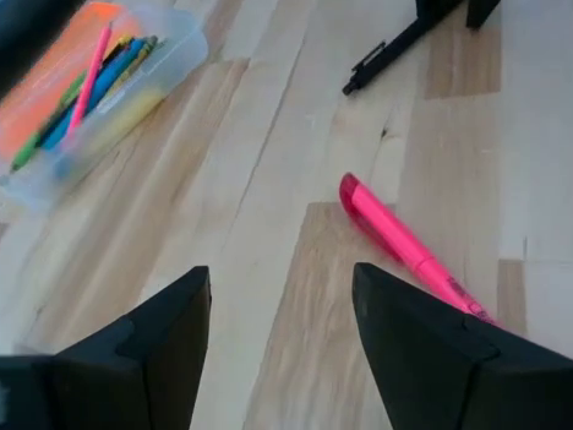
the thin pink pencil at (89, 76) lateral displacement - 15.6 centimeters left.
vertical aim offset for the thin pink pencil at (89, 76), gripper frame - 5.1 centimeters up.
sideways move to the thick pink pen at (370, 212) - 4.7 centimeters right.
